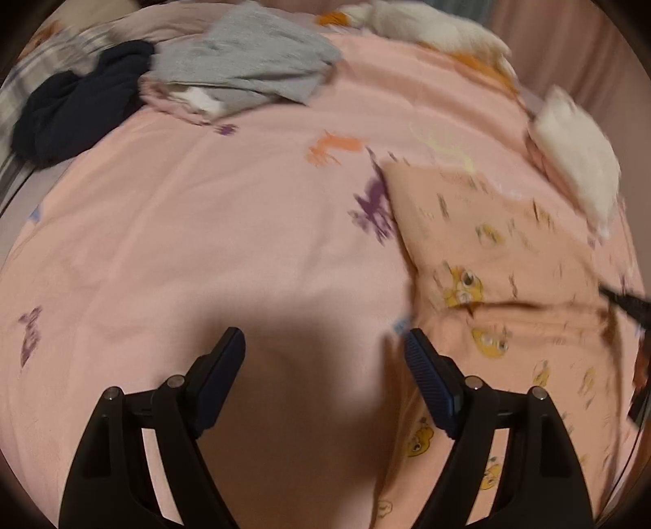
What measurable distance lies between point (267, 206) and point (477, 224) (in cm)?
17.9

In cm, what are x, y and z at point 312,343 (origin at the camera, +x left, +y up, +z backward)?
(0.7, -4.0, -12.7)

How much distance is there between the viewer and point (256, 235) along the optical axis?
6.16 inches

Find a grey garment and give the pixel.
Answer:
[243,68]

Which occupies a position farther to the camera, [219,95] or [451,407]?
[219,95]

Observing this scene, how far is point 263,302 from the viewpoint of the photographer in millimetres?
134

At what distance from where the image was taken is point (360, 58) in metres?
0.300

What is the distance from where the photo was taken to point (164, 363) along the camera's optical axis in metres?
0.106

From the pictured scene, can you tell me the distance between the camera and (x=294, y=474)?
0.291 feet

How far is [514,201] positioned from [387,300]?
0.236 metres

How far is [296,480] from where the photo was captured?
87mm

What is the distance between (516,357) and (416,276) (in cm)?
9.9

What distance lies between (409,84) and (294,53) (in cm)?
18.8

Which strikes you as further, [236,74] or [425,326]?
[236,74]

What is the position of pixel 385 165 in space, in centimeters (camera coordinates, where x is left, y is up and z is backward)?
(-5.5, 9.4, -21.5)

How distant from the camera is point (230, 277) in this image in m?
0.138

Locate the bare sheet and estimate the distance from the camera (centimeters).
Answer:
[202,243], 14.7 centimeters

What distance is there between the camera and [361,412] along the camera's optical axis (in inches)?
4.37
